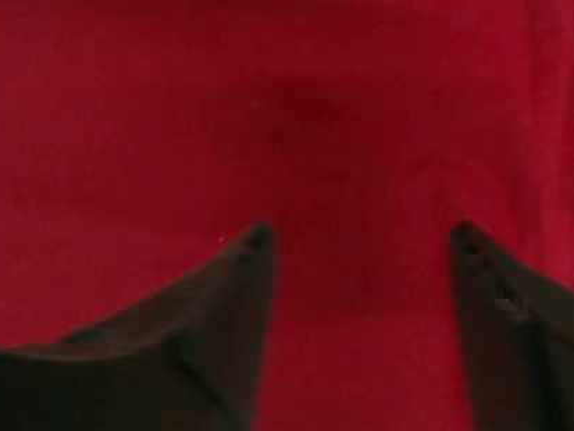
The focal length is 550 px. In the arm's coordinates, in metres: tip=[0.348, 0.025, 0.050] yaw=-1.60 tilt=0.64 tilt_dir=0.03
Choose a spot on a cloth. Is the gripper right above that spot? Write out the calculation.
Cloth: pixel (338, 25)
Spot straight below the gripper: (369, 177)
Gap right in the image ≈ -0.010 m
Gap up in the image ≈ 0.056 m
Image right, in the arm's axes = (cos(yaw), sin(yaw)) = (cos(-1.60), sin(-1.60)) = (-0.029, -1.000)
Image up, in the arm's axes = (-sin(yaw), cos(yaw)) = (1.000, -0.029)
Move = gap right × image right + gap up × image up = -0.010 × (-0.029, -1.000) + 0.056 × (1.000, -0.029) = (0.056, 0.008) m
Goal = tip + move = (0.348, 0.025) + (0.056, 0.008) = (0.404, 0.033) m
Length of the move = √(0.056² + 0.008²) = 0.057 m
Lined up (within 0.02 m)? 0.057 ≥ 0.02, so no
